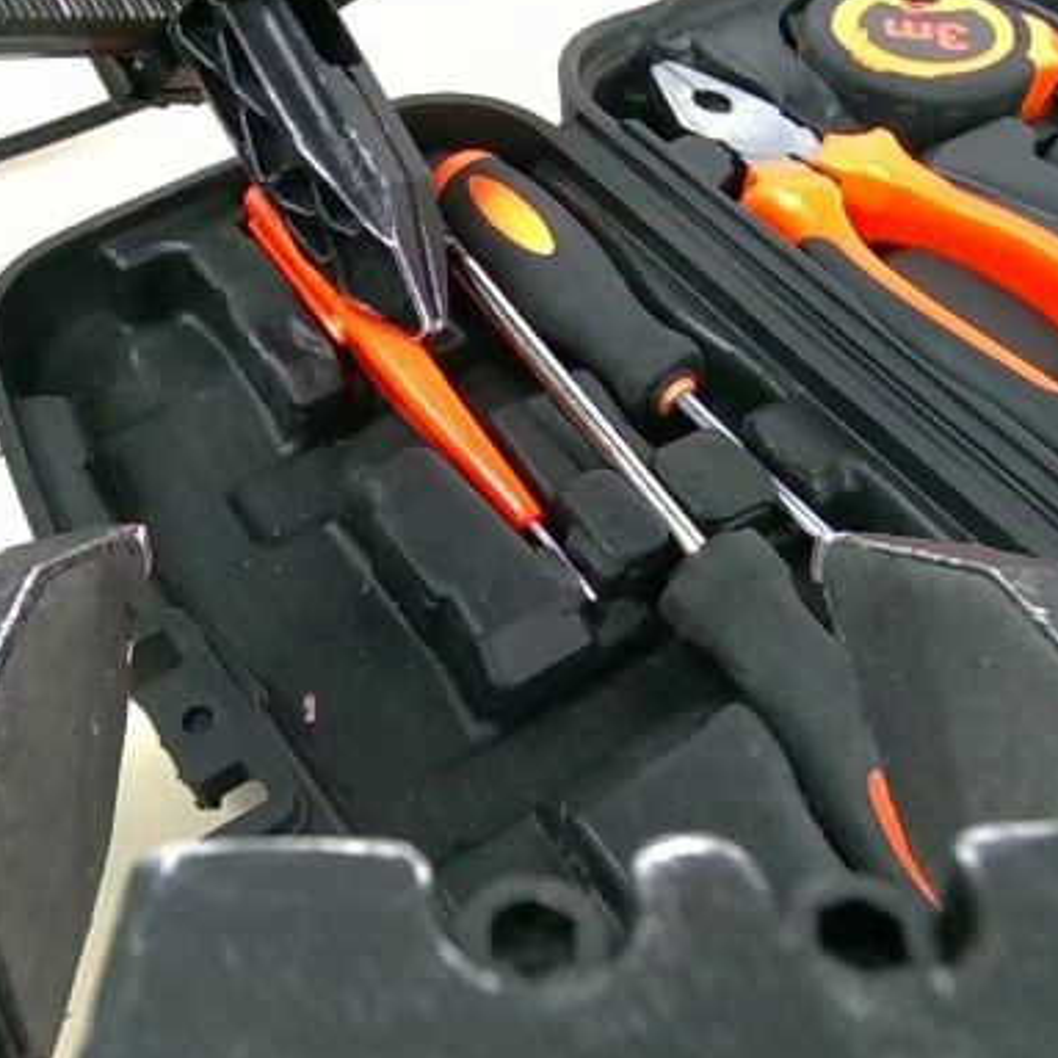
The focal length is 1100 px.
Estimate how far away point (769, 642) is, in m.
0.18
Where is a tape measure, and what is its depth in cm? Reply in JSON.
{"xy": [918, 53], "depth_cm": 27.0}
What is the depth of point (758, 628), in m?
0.18
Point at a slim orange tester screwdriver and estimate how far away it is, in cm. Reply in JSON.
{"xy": [404, 371], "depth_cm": 21.4}
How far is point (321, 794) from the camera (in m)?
0.17
